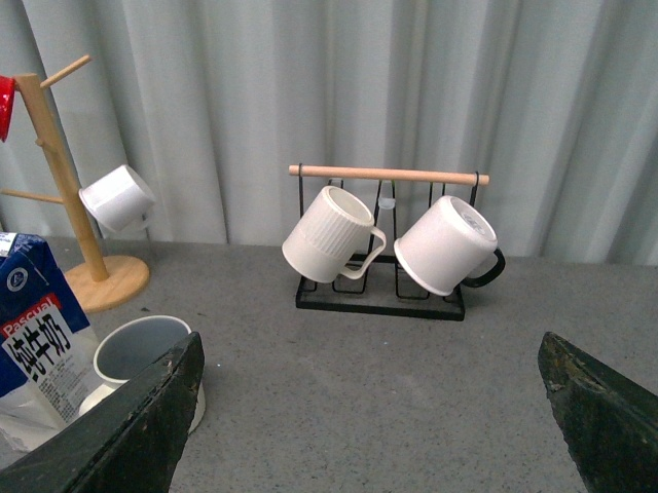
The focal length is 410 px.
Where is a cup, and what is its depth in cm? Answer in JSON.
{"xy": [336, 223], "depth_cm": 46.8}
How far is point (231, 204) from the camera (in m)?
0.692
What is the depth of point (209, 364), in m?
0.471
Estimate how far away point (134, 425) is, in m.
0.069
